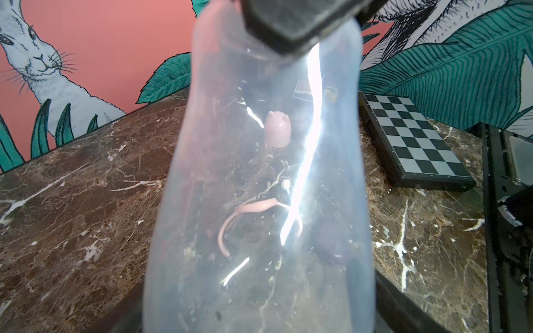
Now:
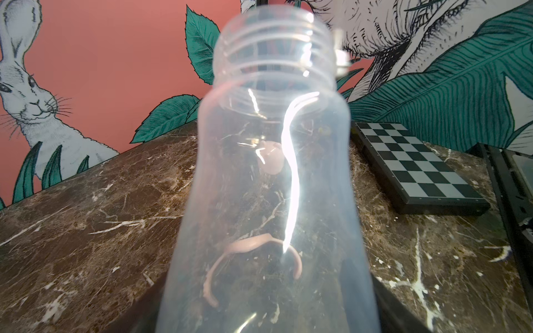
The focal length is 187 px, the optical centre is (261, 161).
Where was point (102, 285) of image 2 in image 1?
[130, 235]
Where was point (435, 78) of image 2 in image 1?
[453, 50]
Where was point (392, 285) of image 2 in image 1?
[378, 246]
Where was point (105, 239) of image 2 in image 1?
[126, 196]
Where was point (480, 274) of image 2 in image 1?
[453, 240]
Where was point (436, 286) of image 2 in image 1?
[414, 248]
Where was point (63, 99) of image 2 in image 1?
[67, 54]
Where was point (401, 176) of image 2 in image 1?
[400, 152]
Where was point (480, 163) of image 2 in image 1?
[477, 143]
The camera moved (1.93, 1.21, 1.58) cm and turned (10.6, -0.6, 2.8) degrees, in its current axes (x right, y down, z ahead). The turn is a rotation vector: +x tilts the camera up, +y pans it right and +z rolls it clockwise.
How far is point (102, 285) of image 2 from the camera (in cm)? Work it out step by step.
Same point in image 1: (130, 235)
Lens distortion: small, but non-square pixels can throw off triangulation
Depth by eye ≈ 24.0 cm
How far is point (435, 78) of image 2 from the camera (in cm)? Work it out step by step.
Same point in image 1: (453, 50)
Lens distortion: small, but non-square pixels can throw off triangulation
Depth by eye ≈ 50.4 cm
